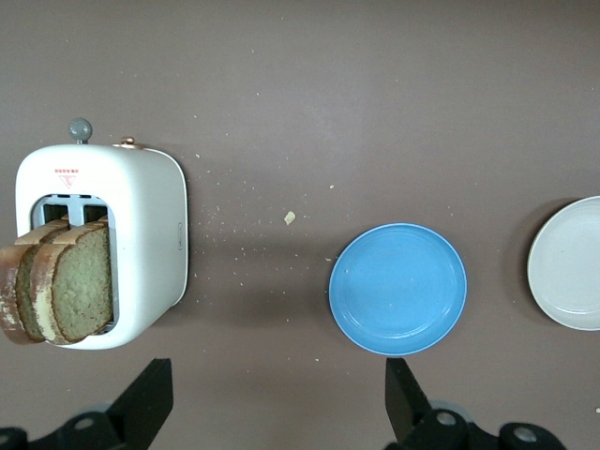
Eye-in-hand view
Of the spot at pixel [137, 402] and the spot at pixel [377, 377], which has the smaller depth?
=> the spot at pixel [137, 402]
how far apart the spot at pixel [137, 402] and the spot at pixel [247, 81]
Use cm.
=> 46.5 cm
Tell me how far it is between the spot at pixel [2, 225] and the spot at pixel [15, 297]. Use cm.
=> 31.0 cm
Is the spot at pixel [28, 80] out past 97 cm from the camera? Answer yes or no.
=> no
